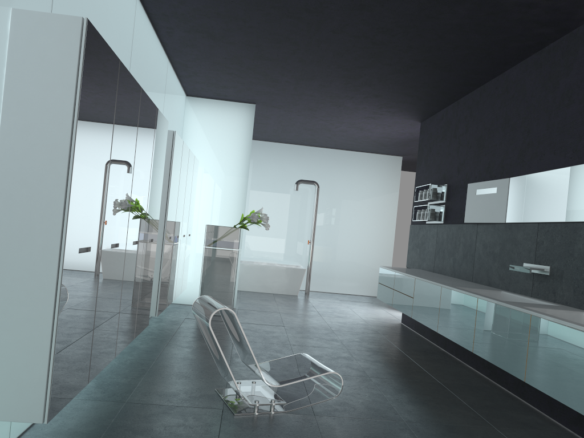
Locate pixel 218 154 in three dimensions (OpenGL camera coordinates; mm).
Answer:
(-1336, 1371, -9217)

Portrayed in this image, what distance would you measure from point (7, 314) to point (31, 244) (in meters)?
0.40

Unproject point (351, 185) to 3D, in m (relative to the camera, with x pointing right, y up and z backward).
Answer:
(1.55, 1.17, -13.31)

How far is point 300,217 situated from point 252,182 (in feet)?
5.04

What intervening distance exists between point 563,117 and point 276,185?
8.66 m

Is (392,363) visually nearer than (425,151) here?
Yes

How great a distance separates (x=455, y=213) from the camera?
7.48 metres

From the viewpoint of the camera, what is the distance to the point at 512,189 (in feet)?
19.1

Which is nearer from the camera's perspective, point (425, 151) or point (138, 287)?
point (138, 287)

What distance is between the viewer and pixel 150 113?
4520 mm

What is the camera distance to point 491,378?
5.96 metres

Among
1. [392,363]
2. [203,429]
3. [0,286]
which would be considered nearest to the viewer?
[0,286]

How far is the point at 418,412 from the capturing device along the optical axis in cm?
459

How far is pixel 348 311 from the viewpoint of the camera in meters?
10.4

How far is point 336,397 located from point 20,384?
8.53 feet

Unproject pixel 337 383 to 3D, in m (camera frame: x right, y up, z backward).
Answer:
(0.41, -1.37, -4.51)

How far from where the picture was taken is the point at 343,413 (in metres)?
4.38

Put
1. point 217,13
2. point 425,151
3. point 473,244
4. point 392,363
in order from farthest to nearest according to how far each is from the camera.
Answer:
point 425,151, point 473,244, point 392,363, point 217,13

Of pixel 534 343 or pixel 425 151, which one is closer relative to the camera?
pixel 534 343

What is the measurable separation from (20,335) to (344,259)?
10957 mm

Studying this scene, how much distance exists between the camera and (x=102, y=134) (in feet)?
10.5

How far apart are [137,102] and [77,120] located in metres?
1.33

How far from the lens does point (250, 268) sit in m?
11.9
